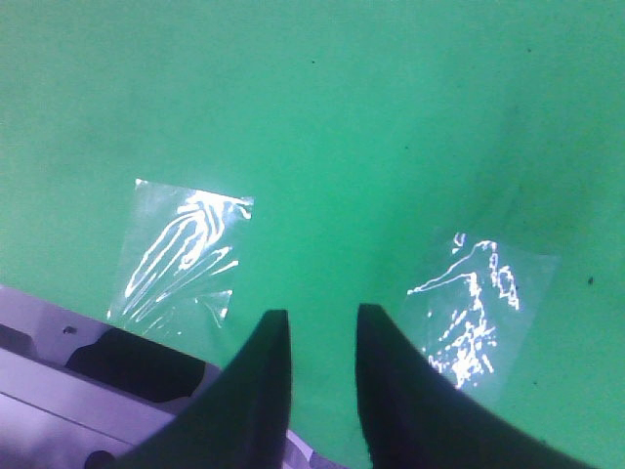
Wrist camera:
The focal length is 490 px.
Q: what depth is the surface at 189,180 at
(in inches)
A: The surface at 189,180 sits about 9.4 inches away.
Q: What's the depth of the surface at 43,85 in this frame in inches?
A: Around 9.4 inches.
Q: I'd like the distance from the camera to the surface at 101,226. (in inches)
A: I'd estimate 9.8 inches.
